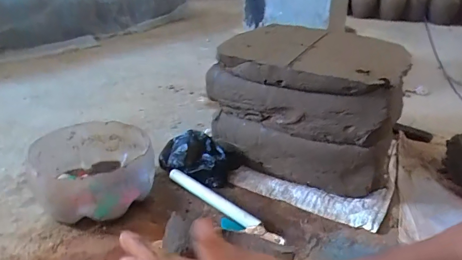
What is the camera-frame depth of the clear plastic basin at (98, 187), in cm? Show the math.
Edge pixels: (26, 172), (154, 172)
Real size across the line of sight ≈ 27.3 cm
Apparent size = 154 - 26 = 128 px
Focal length ≈ 350 px
Depth = focal length × real size / apparent size = 350 × 27.3 / 128 = 74.6 cm
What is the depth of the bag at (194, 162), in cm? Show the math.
Edge pixels: (168, 141), (237, 168)
Real size across the line of sight ≈ 18.1 cm
Apparent size = √((237 - 168)² + (168 - 141)²) = 74 px
Depth = focal length × real size / apparent size = 350 × 18.1 / 74 = 85.6 cm
